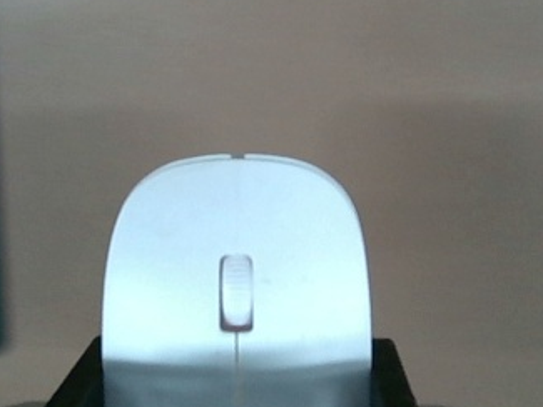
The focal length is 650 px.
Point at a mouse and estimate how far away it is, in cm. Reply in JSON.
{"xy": [239, 322], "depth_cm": 13.4}
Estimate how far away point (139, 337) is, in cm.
13.5
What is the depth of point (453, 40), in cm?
27.4
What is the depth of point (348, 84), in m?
0.281
